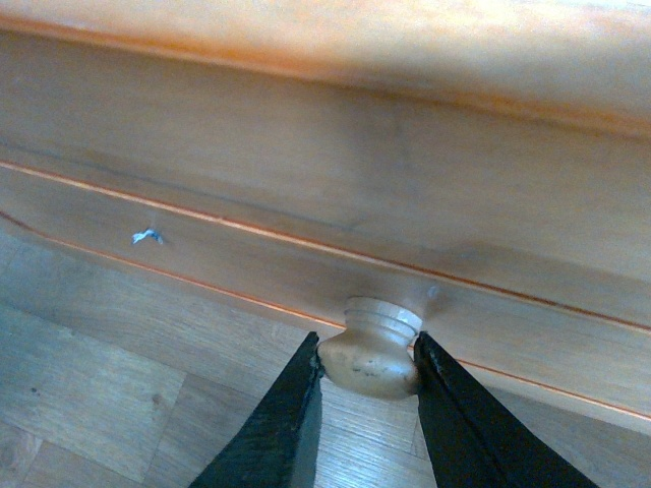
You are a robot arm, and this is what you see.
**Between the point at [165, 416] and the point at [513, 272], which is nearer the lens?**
The nearer one is the point at [513, 272].

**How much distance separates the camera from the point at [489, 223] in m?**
Approximately 0.069 m.

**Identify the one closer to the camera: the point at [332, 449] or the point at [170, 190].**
The point at [170, 190], by the look of it.

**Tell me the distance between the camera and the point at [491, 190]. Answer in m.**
The camera is 0.067 m from the point at [491, 190].

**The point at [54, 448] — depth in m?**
Depth: 0.410 m.

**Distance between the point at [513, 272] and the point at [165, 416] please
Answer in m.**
Straight line: 0.425 m.

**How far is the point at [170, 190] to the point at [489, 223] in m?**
Around 0.060 m, point to point.

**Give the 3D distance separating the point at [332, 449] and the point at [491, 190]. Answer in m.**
About 0.385 m apart.

